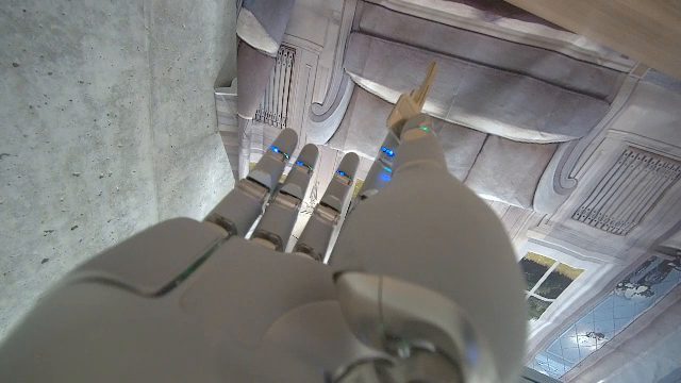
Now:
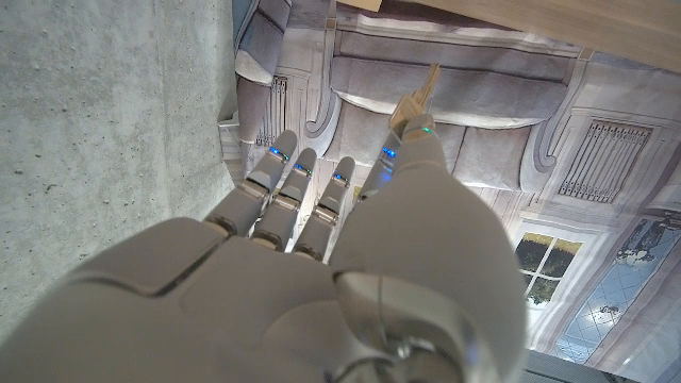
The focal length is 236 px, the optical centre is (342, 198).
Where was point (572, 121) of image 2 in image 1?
[605, 144]
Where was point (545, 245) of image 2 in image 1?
[545, 266]
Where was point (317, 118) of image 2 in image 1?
[325, 100]
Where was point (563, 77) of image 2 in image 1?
[608, 93]
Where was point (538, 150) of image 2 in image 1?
[561, 170]
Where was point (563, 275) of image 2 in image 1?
[557, 297]
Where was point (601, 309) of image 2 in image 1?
[587, 333]
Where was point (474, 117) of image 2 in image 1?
[498, 125]
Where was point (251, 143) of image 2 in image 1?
[249, 118]
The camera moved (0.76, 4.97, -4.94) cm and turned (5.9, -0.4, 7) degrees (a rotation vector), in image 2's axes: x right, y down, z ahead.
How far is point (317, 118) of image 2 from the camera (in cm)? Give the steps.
Same point in image 1: (325, 100)
Lens distortion: small, but non-square pixels can throw off triangulation
Estimated depth ~ 67.0 cm
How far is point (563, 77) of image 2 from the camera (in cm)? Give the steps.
Same point in image 1: (608, 93)
Lens distortion: small, but non-square pixels can throw off triangulation
Estimated depth ~ 57.0 cm
